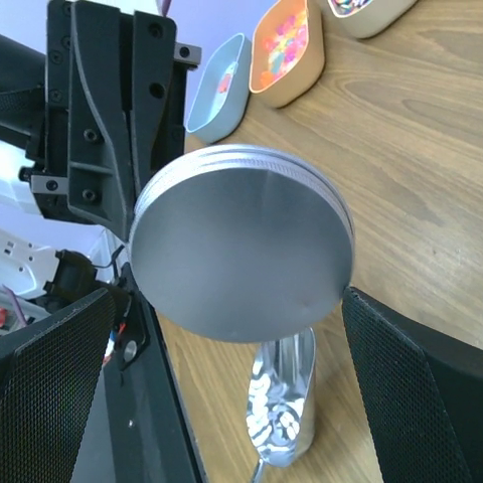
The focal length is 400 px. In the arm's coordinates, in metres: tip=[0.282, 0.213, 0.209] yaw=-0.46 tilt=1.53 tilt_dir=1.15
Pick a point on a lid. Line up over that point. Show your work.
Lid: pixel (238, 252)
Spot straight below the gripper: (225, 295)
Error right in the image ≈ 0.018 m
Error up in the image ≈ 0.006 m
Image right, in the arm's axes = (cos(yaw), sin(yaw)) = (cos(-0.46), sin(-0.46)) = (0.896, -0.444)
Image up, in the arm's axes = (-sin(yaw), cos(yaw)) = (0.444, 0.896)
Move = error right × image right + error up × image up = 0.018 × (0.896, -0.444) + 0.006 × (0.444, 0.896) = (0.019, -0.003) m
Goal = tip + move = (0.282, 0.213) + (0.019, -0.003) = (0.301, 0.210) m
Distance to move = √(0.019² + (-0.003)²) = 0.019 m
Lined up to begin with (within 0.02 m)? 0.019 < 0.02, so yes
